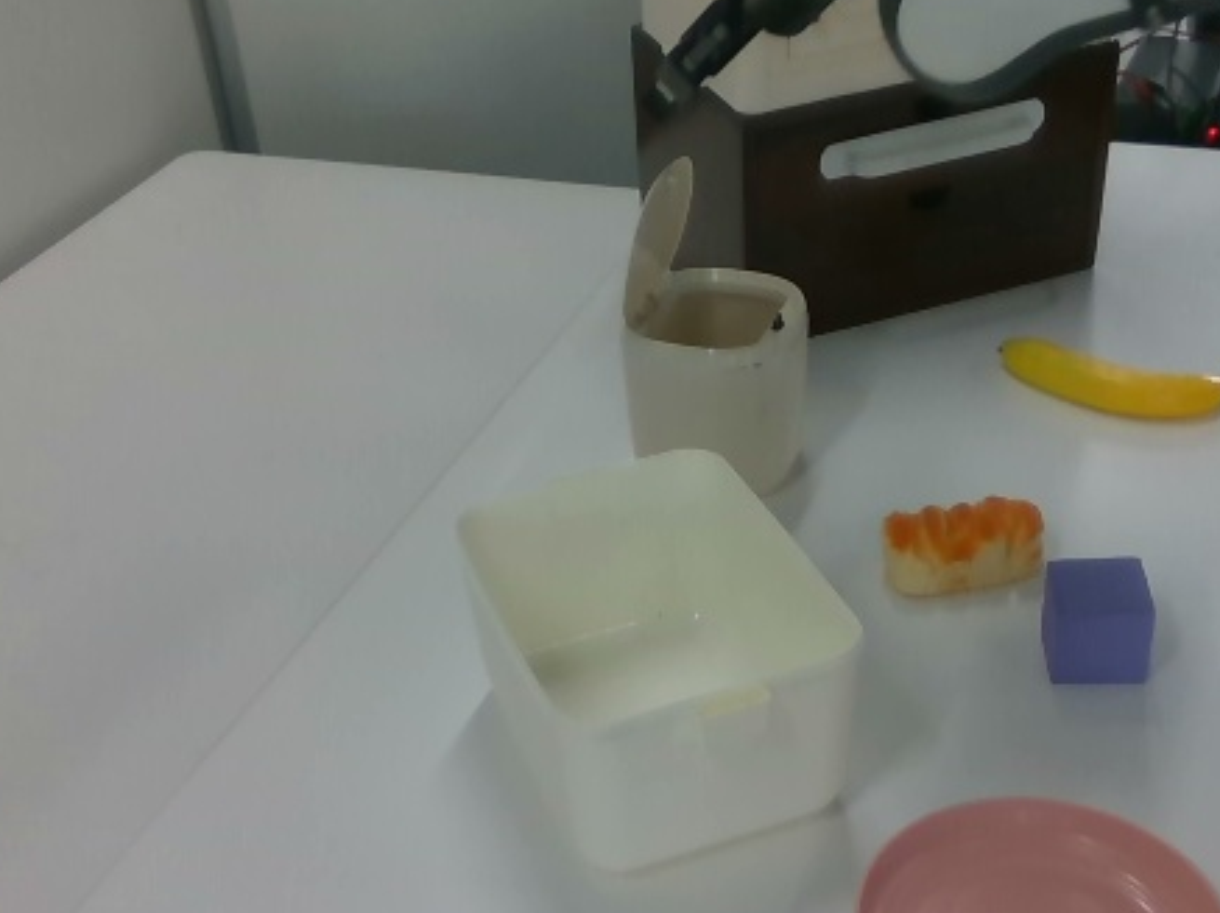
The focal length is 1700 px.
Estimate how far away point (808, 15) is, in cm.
107.8
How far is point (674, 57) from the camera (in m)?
1.098
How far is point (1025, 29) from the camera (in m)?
0.911
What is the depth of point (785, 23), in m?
1.082
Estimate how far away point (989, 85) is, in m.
0.945
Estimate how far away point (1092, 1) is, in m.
0.893
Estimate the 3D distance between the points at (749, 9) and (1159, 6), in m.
0.284
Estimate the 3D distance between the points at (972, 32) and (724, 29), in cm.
22.7
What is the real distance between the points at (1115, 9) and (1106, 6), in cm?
0.5
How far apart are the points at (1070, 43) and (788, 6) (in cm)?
21.8
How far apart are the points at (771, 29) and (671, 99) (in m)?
0.116
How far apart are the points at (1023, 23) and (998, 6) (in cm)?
1.6
